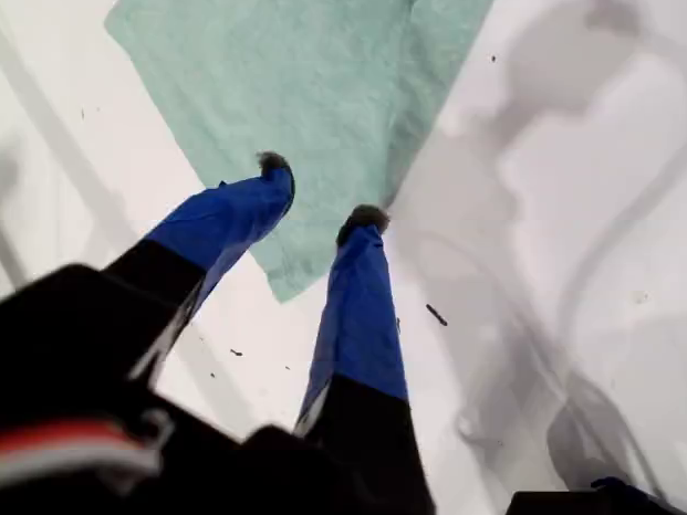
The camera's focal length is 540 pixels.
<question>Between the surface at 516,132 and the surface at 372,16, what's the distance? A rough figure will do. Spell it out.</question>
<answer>Nine centimetres</answer>
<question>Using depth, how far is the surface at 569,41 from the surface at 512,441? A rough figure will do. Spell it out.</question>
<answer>Twenty centimetres</answer>
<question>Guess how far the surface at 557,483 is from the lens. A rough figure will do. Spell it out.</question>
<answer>Twenty-eight centimetres</answer>
